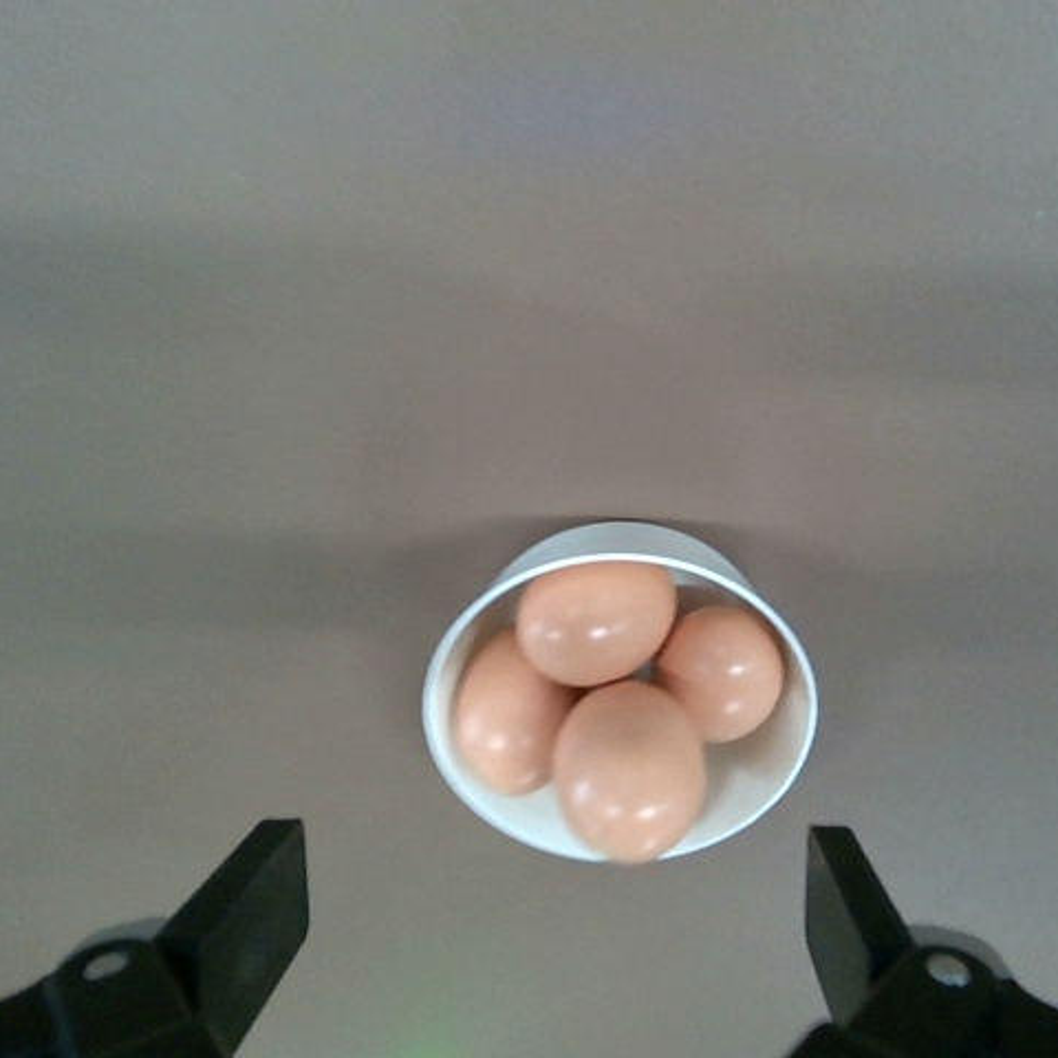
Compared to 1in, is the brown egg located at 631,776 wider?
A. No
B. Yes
B. Yes
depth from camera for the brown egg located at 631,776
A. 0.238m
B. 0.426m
A. 0.238m
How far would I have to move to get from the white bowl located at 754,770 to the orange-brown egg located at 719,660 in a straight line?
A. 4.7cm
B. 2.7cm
A. 4.7cm
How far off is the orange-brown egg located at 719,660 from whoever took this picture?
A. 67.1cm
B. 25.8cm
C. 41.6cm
B. 25.8cm
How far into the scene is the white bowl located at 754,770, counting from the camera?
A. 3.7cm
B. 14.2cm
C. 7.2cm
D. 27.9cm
D. 27.9cm
